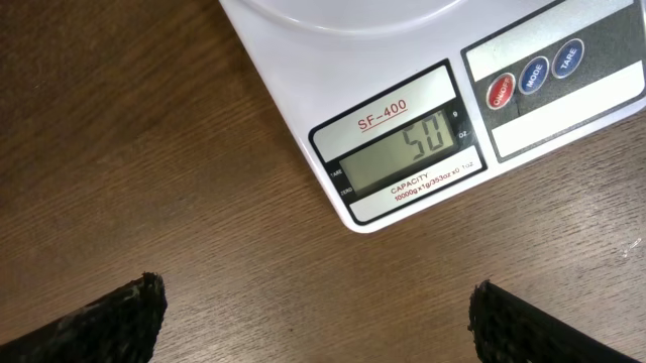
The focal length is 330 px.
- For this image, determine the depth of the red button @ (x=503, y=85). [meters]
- 0.141 meters
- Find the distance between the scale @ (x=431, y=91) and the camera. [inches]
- 5.6 inches
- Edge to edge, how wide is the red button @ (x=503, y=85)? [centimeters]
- 1.1 centimeters
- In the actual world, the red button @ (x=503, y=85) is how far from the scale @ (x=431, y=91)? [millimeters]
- 31 millimeters
